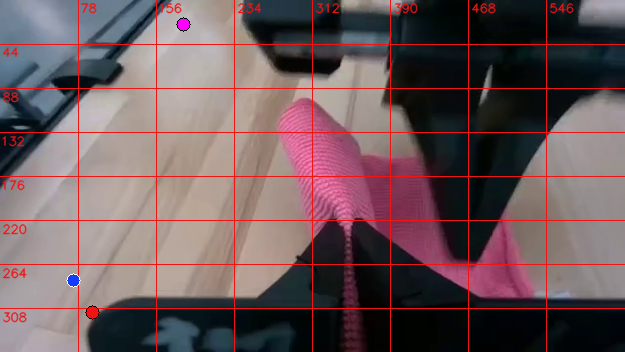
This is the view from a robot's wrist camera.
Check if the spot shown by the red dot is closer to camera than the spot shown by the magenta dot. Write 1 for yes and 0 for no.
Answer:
1
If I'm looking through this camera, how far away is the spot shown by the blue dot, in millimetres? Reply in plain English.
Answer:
About 169 mm from the camera.
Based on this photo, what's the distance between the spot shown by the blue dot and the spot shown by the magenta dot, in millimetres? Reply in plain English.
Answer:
About 264 mm apart.
